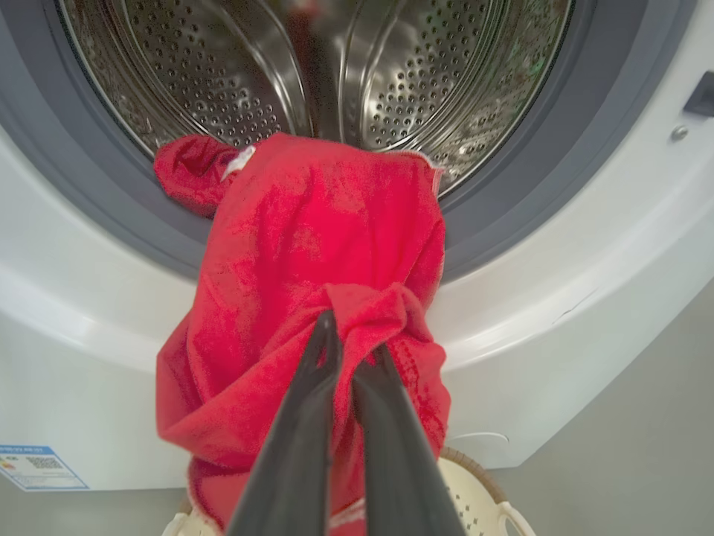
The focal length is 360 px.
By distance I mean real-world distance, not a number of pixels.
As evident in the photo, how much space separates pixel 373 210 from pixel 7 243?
0.214 meters

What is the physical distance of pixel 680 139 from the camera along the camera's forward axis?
0.688 ft

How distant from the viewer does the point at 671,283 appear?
24.6 cm

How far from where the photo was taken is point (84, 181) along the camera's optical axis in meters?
0.188

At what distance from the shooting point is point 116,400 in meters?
0.269

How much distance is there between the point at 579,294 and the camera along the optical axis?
10.23 inches

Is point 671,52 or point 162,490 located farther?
point 162,490

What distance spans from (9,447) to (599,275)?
491 mm

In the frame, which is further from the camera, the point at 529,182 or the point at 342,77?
the point at 342,77

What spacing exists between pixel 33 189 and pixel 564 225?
314 millimetres

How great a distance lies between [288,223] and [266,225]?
1.3 centimetres

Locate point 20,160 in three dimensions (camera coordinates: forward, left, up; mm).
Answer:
(177, 172, 55)

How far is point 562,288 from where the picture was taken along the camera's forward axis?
260 mm

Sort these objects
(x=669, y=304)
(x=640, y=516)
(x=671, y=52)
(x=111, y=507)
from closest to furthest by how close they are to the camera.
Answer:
(x=671, y=52), (x=669, y=304), (x=111, y=507), (x=640, y=516)

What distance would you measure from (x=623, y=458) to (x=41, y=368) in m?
0.764

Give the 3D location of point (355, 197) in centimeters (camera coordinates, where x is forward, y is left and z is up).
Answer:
(21.7, 0.1, 4.1)

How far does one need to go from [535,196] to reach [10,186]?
0.298 m

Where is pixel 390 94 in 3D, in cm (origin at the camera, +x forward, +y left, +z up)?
(50.2, -4.5, 23.3)

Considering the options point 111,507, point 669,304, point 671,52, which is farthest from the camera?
point 111,507

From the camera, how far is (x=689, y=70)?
0.617 ft

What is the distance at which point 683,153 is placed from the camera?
0.703ft

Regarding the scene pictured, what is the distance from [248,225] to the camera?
0.191 metres

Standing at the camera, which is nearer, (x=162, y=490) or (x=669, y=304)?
(x=669, y=304)
